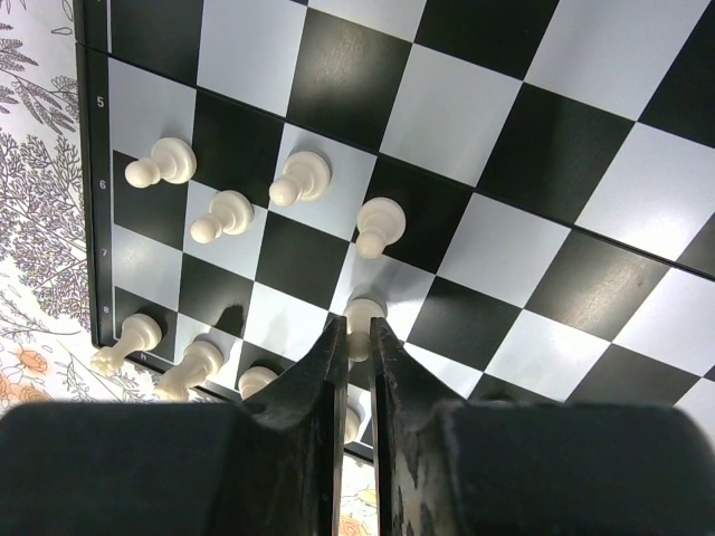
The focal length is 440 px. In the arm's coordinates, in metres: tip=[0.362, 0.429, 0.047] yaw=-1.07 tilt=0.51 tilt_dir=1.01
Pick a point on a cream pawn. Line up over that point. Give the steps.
Cream pawn: at (363, 313)
Spot straight below the gripper: (360, 323)
Gap right in the image ≈ 0.000 m
Gap up in the image ≈ 0.001 m
Image right, in the arm's axes = (cos(yaw), sin(yaw)) = (cos(-1.07), sin(-1.07)) = (0.480, -0.877)
Image up, in the arm's axes = (-sin(yaw), cos(yaw)) = (0.877, 0.480)
Move = gap right × image right + gap up × image up = 0.000 × (0.480, -0.877) + 0.001 × (0.877, 0.480) = (0.001, 0.000) m
New position = tip + move = (0.362, 0.429) + (0.001, 0.000) = (0.363, 0.429) m
Distance to move = √(0.001² + 0.000²) = 0.001 m
Lined up before the move (within 0.02 m)? 0.001 < 0.02, so yes
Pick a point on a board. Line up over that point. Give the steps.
Board: at (536, 134)
Spot straight below the gripper: (360, 323)
Gap right in the image ≈ 0.050 m
Gap up in the image ≈ 0.064 m
Image right, in the arm's axes = (cos(yaw), sin(yaw)) = (cos(-1.07), sin(-1.07)) = (0.480, -0.877)
Image up, in the arm's axes = (-sin(yaw), cos(yaw)) = (0.877, 0.480)
Move = gap right × image right + gap up × image up = 0.050 × (0.480, -0.877) + 0.064 × (0.877, 0.480) = (0.080, -0.013) m
New position = tip + move = (0.362, 0.429) + (0.080, -0.013) = (0.442, 0.416) m
Distance to move = √(0.080² + (-0.013)²) = 0.081 m
Lined up before the move (within 0.02 m)? 0.081 ≥ 0.02, so no
